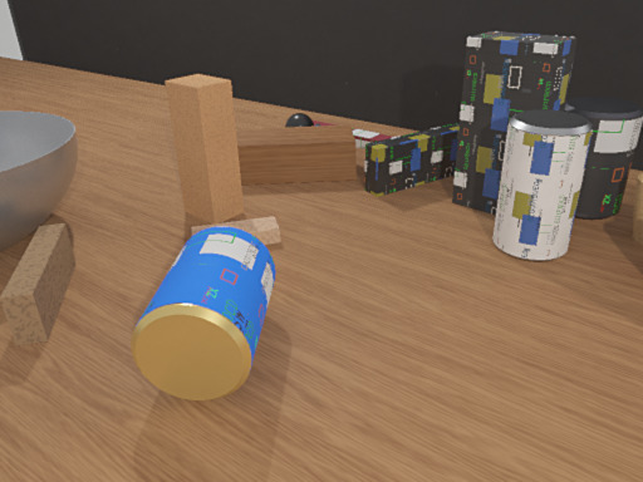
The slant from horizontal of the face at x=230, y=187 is 90 degrees.
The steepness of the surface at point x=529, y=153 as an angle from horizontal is 90 degrees.
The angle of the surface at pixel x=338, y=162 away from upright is 0 degrees.
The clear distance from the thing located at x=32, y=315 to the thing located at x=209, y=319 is 9.2 cm.
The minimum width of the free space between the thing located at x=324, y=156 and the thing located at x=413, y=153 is 3.3 cm.
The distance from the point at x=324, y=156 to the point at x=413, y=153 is 10.6 cm.
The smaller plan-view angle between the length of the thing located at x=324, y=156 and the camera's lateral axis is 3 degrees.
